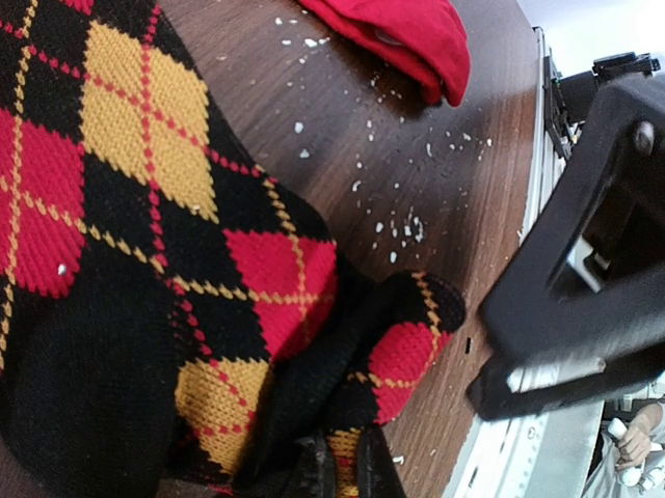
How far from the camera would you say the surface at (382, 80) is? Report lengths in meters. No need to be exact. roughly 0.14 meters
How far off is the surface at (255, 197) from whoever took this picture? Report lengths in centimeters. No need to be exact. roughly 9 centimeters
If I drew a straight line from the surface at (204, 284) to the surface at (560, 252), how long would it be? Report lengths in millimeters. roughly 78 millimeters
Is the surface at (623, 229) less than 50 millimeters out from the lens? no
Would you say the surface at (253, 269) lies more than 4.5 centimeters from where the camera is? yes
